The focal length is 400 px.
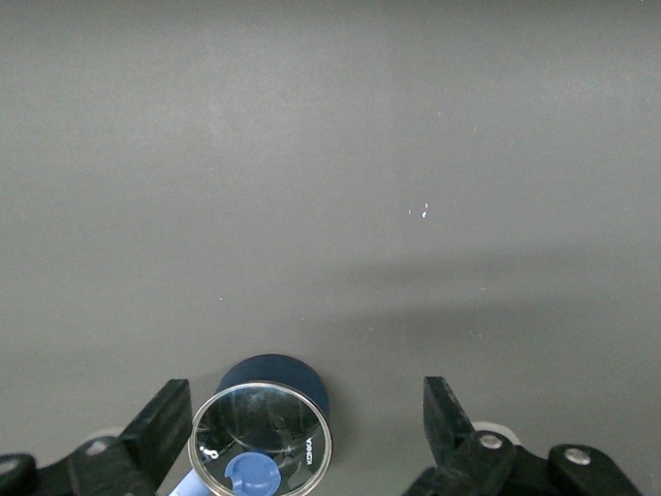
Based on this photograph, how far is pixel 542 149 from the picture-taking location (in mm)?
488

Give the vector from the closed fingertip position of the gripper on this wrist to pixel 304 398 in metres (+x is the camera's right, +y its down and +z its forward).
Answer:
(-0.024, 0.106, 0.296)

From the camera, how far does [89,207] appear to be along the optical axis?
0.501m

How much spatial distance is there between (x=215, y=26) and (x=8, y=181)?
0.320 metres

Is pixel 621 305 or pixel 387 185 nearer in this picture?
pixel 387 185

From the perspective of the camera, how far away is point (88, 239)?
50.9cm

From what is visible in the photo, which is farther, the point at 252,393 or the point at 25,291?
the point at 25,291

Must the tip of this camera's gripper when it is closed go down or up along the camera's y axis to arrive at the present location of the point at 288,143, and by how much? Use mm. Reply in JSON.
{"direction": "up", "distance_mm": 195}

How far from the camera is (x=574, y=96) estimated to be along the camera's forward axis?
0.476 m

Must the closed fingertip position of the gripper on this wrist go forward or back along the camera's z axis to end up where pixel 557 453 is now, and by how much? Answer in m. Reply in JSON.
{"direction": "back", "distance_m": 0.064}

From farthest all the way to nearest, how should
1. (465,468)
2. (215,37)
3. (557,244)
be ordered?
(557,244)
(215,37)
(465,468)

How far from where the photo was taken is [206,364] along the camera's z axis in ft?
1.789

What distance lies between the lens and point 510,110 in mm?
478

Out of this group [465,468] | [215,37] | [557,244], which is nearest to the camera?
[465,468]

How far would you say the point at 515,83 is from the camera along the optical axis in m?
0.472

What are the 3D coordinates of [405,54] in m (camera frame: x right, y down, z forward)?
(0.084, -0.232, 0.465)

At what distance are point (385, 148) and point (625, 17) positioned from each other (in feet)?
1.014

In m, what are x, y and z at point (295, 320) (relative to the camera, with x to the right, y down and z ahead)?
(-0.050, 0.091, 0.533)

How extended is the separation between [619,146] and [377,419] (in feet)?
1.550

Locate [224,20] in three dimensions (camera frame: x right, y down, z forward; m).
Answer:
(-0.126, -0.267, 0.457)

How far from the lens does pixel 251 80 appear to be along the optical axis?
47.0 centimetres

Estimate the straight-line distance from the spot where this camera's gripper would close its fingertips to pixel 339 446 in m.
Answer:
0.462

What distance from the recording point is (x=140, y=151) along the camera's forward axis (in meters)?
0.487

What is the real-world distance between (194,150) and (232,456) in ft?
1.220

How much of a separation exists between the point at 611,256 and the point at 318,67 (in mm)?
443

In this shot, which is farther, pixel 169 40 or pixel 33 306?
pixel 33 306
